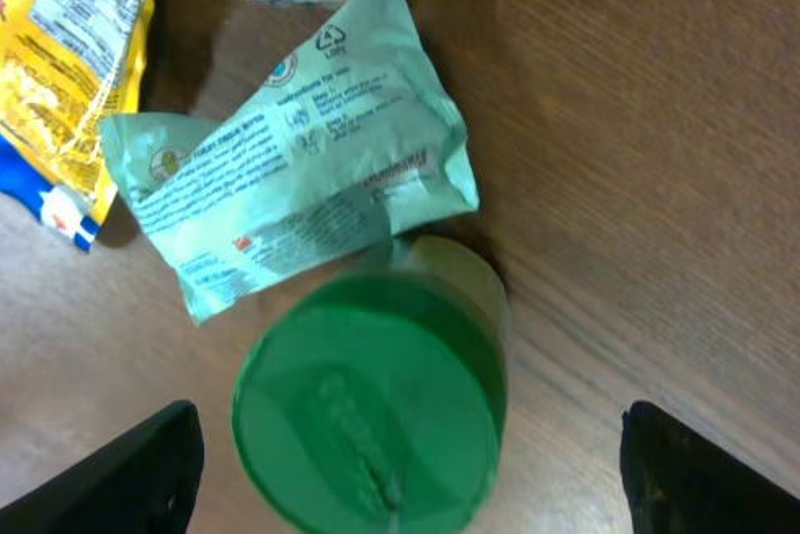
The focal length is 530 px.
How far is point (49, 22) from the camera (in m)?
0.196
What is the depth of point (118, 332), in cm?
23.8
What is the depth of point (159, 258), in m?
0.225
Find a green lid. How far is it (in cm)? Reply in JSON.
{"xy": [369, 394], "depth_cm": 12.0}
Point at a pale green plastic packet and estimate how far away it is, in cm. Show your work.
Pixel: (265, 191)
Edge pixels: (140, 222), (437, 83)
Size in pixels = √((437 − 140)² + (222 − 83)²) = 328 px
Actual size ≈ 10.4 cm
Distance = focal length × actual size / size in pixels = 530 × 10.4 / 328 = 16.8 cm
